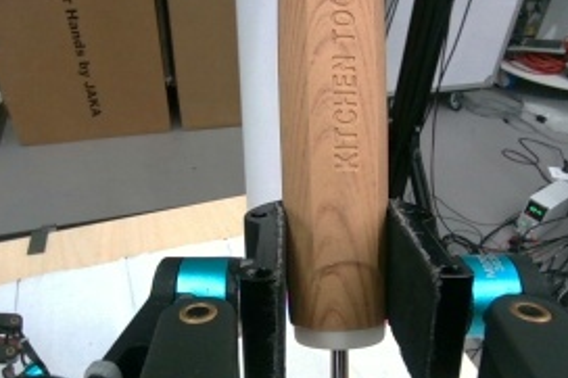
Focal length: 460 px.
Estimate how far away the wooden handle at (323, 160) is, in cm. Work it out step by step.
Real size ≈ 2.3 cm
Edge pixels: (283, 161), (385, 159)
Size in pixels = sqrt((385 - 283)^2 + (161 - 159)^2) = 102 px
Depth = focal length * real size / size in pixels = 460 * 2.3 / 102 = 10.4 cm
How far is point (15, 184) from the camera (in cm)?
169.6
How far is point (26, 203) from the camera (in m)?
1.619
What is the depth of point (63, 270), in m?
0.546
